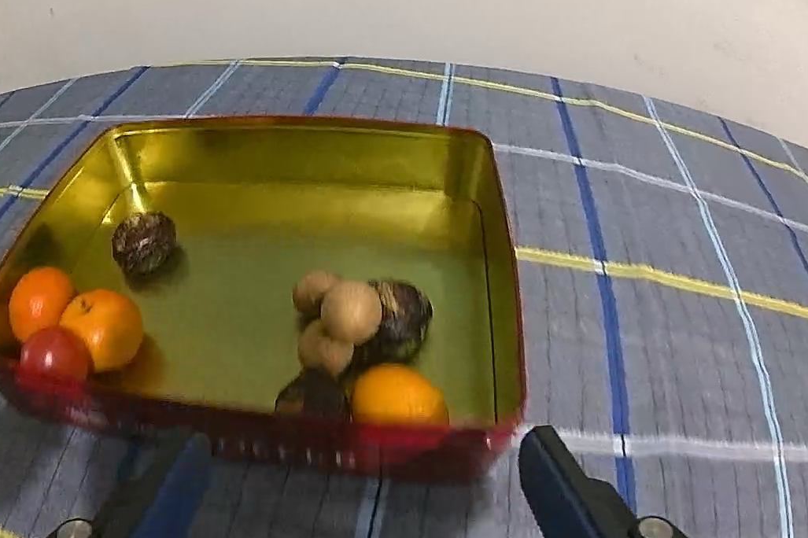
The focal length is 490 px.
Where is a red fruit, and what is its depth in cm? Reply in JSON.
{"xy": [55, 351], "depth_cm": 16.4}
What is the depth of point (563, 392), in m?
0.21
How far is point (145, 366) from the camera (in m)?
0.21
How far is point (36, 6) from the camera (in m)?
0.49
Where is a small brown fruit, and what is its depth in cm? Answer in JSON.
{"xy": [352, 304], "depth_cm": 18.3}
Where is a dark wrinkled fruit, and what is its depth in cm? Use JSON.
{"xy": [142, 241], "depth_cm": 23.9}
